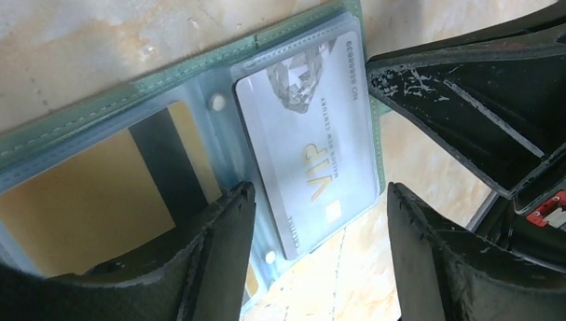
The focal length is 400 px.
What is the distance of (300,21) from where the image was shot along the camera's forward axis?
0.152 meters

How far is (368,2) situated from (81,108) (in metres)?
0.124

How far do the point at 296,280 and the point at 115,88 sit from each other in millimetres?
124

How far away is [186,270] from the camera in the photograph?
8.0cm

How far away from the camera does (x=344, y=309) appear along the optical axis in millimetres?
233

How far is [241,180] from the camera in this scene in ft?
0.512

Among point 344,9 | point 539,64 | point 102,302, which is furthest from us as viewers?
point 344,9

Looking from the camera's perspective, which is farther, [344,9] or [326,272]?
[326,272]

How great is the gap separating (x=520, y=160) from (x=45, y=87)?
0.163 metres

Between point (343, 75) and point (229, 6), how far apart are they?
5.9 centimetres

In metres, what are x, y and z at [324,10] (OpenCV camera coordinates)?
(0.017, -0.060, 0.159)

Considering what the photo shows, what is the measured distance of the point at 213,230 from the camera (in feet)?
0.325

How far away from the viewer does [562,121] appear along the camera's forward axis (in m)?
0.140

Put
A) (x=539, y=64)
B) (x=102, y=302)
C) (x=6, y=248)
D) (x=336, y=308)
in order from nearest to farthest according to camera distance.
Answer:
(x=102, y=302), (x=6, y=248), (x=539, y=64), (x=336, y=308)

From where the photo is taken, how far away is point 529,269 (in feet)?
0.241

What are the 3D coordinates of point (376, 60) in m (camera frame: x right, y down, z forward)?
(0.040, -0.042, 0.166)

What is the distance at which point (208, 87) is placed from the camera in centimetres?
13.5

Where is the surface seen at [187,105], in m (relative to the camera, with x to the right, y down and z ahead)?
(-0.030, -0.018, 0.133)

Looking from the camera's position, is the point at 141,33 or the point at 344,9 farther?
the point at 344,9

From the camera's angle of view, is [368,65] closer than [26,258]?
No

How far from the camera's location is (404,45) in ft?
0.656

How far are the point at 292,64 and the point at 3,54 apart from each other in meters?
0.088

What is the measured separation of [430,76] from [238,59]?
0.251 ft
